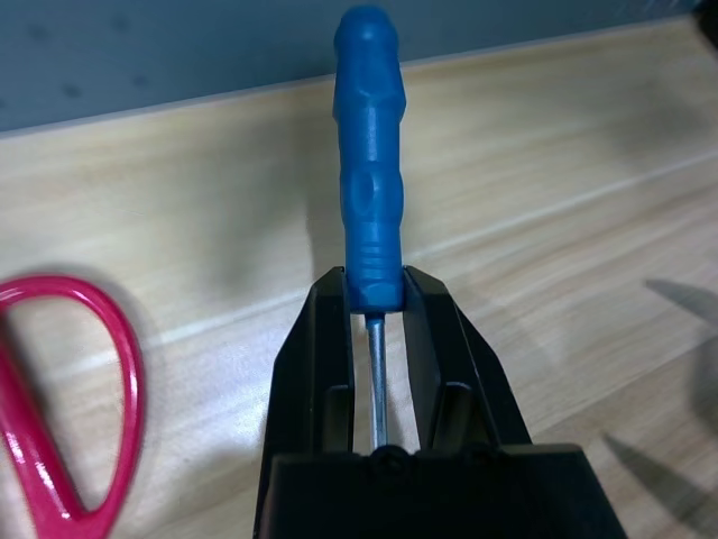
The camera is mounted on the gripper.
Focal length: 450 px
### How far does the camera sit from the blue-handled screwdriver at pixel 373,170, in metres?
0.122 m.

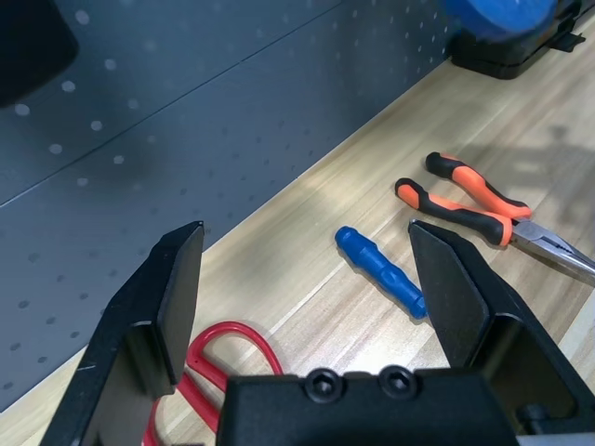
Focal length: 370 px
### How far does the camera sit from the point at 363,387, in metres?
0.060 m.

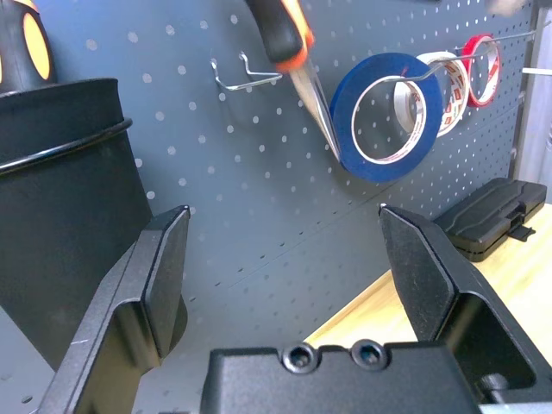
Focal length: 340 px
### How far does the camera sit from the blue tape roll at pixel 388,117, in metres?
0.386 m.

